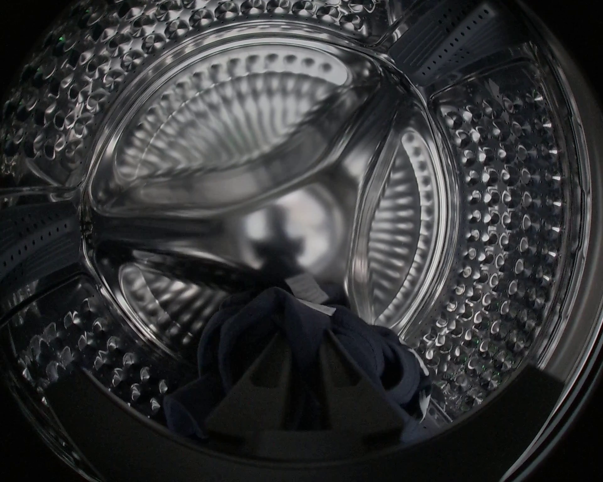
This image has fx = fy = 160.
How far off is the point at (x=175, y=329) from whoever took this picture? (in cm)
15.3 cm
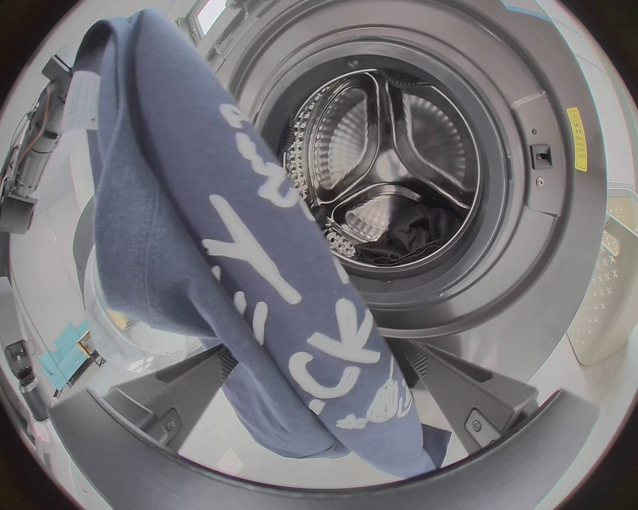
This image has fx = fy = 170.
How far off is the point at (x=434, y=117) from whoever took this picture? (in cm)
28.1 cm
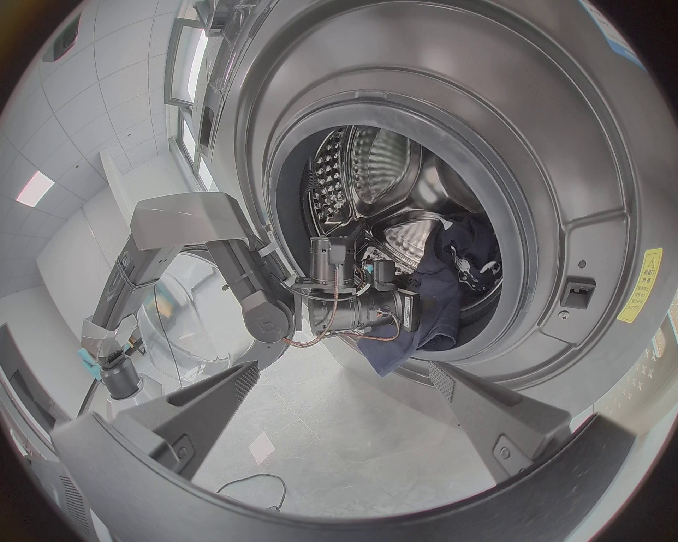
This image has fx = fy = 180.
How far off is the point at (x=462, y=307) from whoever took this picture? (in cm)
22.2 cm
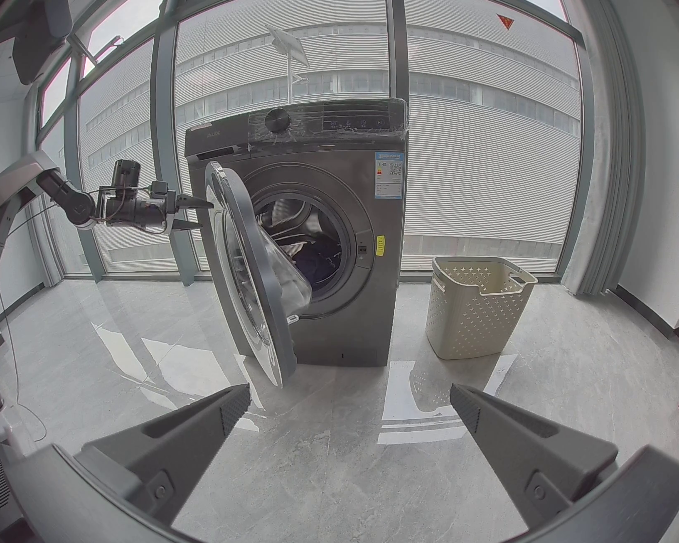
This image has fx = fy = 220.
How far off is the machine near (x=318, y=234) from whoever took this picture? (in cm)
59.8 cm
